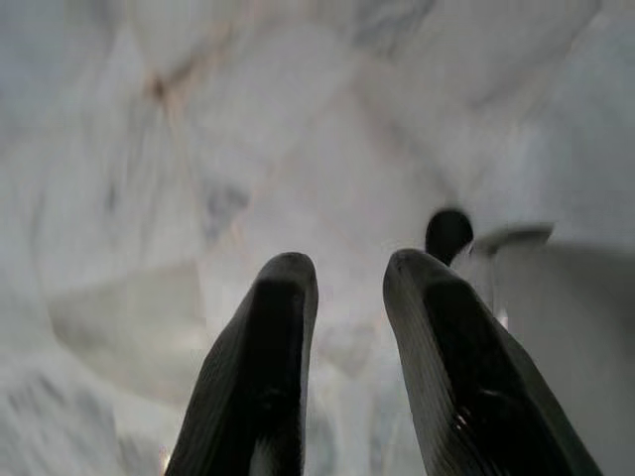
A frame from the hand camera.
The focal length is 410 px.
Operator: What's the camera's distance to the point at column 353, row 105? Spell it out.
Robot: twenty-five inches
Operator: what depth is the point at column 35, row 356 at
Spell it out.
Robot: thirty-three inches
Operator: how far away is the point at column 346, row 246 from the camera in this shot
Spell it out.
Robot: twenty-six inches
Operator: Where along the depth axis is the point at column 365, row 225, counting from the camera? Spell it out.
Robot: twenty-five inches
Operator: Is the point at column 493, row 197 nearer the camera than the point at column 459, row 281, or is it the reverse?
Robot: the point at column 459, row 281
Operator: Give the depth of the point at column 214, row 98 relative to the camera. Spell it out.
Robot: twenty-seven inches
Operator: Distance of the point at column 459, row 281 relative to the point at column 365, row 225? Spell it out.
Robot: twenty-two inches
